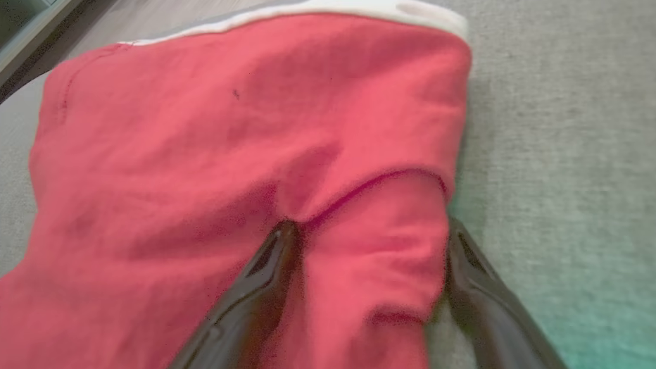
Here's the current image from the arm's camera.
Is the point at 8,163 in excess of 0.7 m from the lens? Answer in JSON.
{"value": false}
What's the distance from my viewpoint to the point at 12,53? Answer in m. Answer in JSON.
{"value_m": 1.59}
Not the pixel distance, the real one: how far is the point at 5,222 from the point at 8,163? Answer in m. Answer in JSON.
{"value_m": 0.09}
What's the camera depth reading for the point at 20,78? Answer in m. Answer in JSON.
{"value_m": 1.84}
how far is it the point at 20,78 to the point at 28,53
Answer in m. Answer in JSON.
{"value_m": 0.28}
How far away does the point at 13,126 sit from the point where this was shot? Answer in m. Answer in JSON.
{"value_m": 0.34}
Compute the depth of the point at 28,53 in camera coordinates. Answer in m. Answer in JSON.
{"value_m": 1.65}
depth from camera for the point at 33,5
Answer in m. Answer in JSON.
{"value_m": 1.69}
